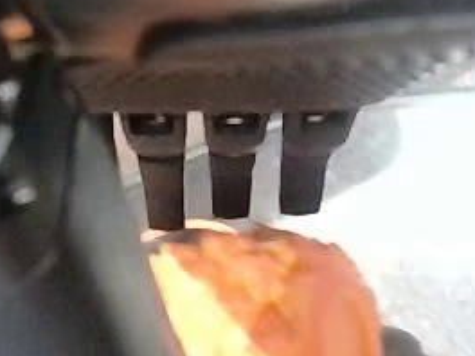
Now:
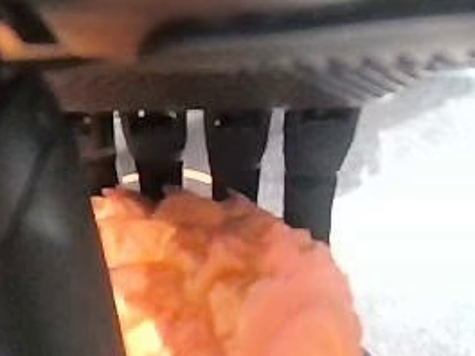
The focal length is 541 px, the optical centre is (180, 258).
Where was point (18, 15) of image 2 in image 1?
on the gripper
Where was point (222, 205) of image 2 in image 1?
moved
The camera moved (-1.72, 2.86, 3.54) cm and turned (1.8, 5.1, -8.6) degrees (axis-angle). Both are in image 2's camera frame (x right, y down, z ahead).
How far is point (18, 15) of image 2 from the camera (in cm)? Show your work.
Match in image 1: it moves with the camera, so can't triangulate
Depth ~ 5.1 cm
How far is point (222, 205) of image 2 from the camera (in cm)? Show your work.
Match in image 1: it moved, so can't triangulate
Depth ~ 13.4 cm
